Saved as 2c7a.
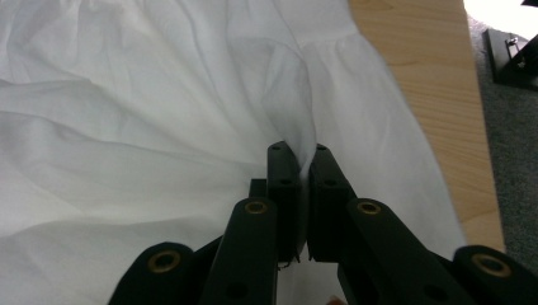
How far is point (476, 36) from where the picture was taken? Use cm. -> approx. 111.0 cm
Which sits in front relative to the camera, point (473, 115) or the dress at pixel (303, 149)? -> the dress at pixel (303, 149)
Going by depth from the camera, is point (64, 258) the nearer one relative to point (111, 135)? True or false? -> true
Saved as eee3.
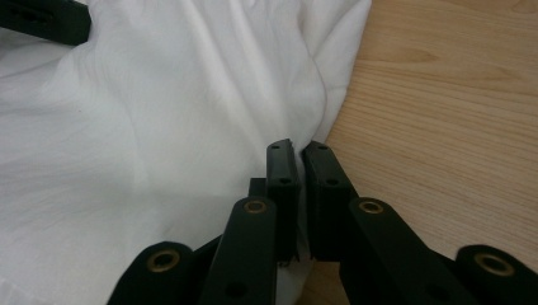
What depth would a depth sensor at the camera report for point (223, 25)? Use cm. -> approx. 15.1 cm
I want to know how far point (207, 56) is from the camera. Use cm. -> approx. 13.9 cm
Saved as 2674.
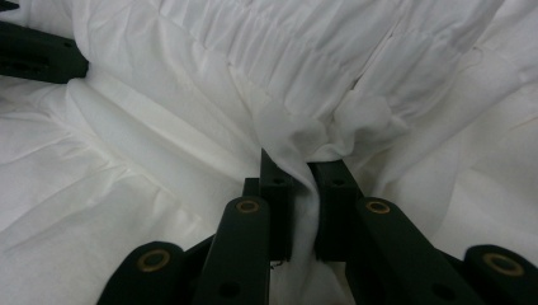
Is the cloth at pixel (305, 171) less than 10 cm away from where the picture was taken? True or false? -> true
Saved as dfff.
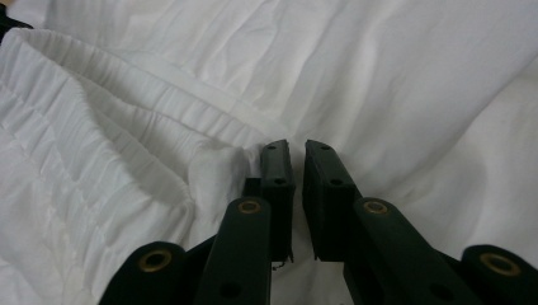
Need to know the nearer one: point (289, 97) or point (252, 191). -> point (252, 191)
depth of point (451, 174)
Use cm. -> approx. 11.7 cm
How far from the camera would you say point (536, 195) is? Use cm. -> approx. 11.0 cm
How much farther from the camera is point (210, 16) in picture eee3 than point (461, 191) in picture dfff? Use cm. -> 4.9 cm
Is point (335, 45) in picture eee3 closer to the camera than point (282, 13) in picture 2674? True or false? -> false
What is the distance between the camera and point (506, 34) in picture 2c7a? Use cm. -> approx. 109.9 cm
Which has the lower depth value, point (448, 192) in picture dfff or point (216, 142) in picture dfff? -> point (448, 192) in picture dfff
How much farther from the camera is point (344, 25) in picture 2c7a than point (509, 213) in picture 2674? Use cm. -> 10.6 cm
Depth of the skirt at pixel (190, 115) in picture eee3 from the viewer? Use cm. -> approx. 11.9 cm
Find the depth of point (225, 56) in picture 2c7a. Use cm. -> approx. 18.5 cm
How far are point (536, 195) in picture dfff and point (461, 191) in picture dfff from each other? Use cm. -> approx. 3.1 cm
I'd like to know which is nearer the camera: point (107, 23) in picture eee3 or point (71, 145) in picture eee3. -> point (71, 145) in picture eee3
